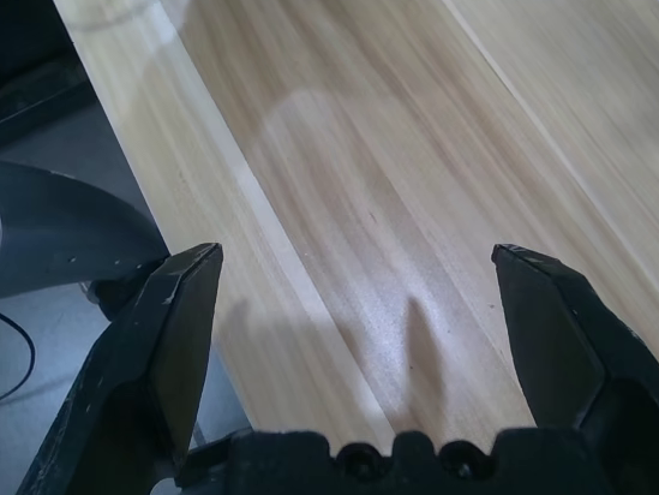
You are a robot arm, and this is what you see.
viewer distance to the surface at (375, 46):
25cm
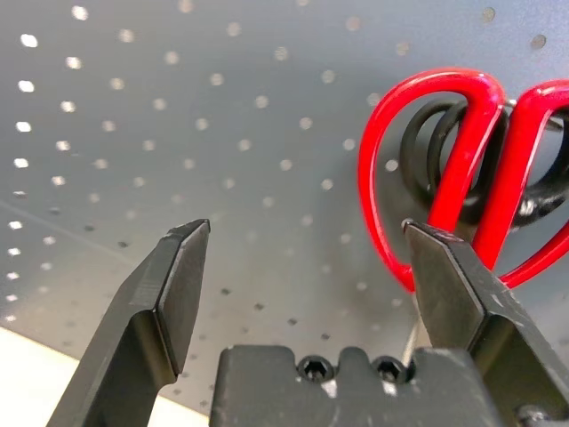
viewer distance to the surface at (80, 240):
22cm
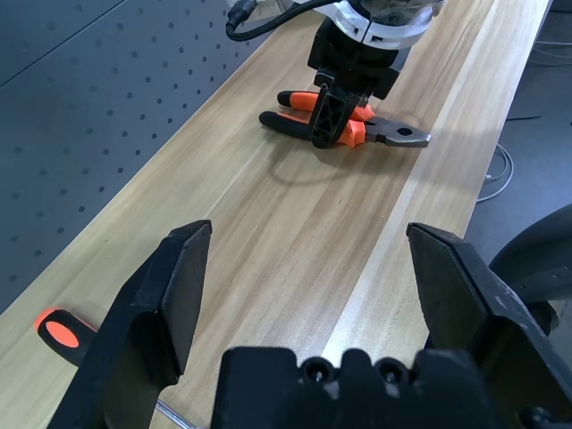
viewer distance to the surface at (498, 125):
30cm
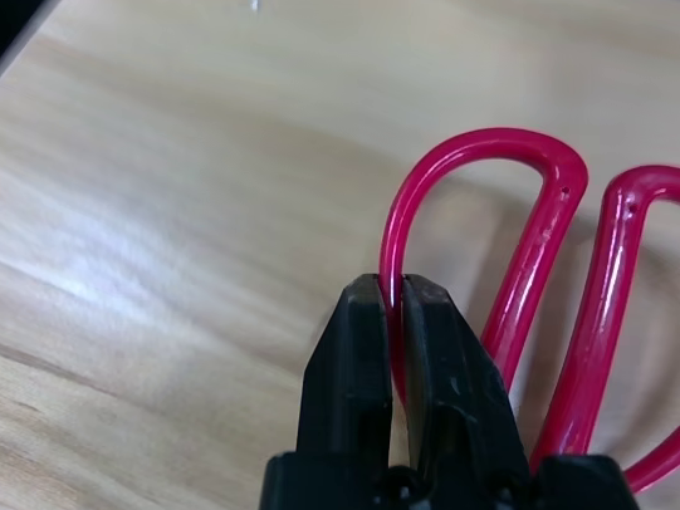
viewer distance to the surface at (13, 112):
16cm
